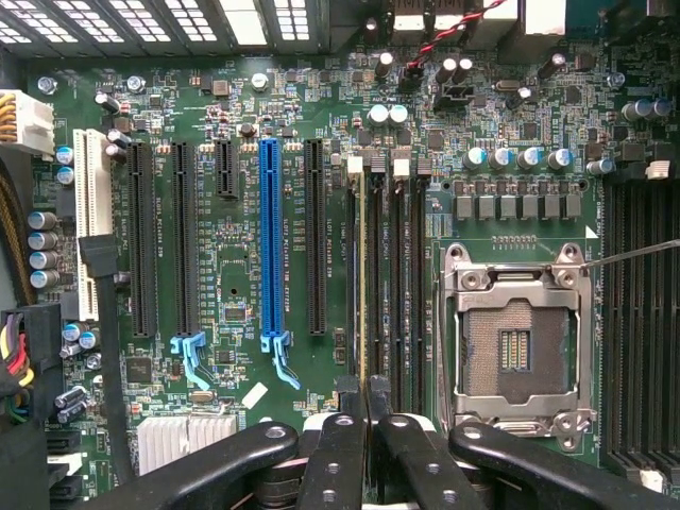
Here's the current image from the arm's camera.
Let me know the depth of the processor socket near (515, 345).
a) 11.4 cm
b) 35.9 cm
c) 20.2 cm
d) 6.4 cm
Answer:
c
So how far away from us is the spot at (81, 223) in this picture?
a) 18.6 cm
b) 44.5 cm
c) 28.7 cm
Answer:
a
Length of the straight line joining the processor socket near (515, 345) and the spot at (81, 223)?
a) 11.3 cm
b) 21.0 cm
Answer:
b
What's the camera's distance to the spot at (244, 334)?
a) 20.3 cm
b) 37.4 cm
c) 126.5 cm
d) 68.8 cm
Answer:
a
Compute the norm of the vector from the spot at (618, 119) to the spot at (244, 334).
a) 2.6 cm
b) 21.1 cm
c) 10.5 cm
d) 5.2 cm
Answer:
b
